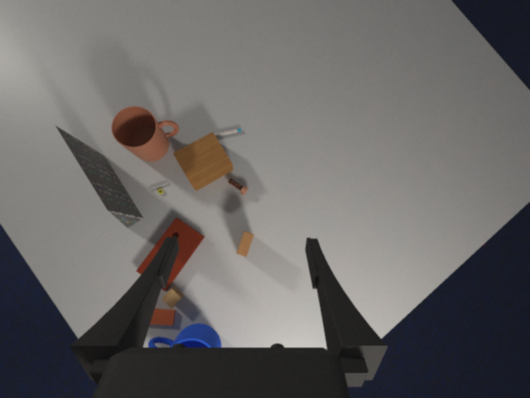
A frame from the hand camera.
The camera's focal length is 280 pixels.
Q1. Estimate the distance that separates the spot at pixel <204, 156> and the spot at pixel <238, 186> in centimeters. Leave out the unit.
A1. 9.0

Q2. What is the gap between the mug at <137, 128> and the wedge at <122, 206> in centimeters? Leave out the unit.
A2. 5.1

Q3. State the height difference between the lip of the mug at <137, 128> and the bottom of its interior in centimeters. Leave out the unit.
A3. 8.2

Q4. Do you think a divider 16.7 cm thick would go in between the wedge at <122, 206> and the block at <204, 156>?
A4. no

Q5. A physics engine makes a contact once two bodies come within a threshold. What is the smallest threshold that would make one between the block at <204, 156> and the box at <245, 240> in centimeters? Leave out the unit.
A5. 12.2

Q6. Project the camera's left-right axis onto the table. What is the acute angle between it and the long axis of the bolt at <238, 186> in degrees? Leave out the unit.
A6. 34

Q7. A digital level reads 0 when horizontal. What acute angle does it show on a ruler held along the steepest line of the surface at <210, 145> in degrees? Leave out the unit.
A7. 0

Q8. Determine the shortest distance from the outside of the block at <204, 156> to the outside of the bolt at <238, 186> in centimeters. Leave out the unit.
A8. 1.3

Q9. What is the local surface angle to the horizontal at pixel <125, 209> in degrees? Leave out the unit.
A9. 90

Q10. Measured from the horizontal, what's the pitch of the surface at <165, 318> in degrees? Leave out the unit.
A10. 0

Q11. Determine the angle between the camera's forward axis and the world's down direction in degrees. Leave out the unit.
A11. 10

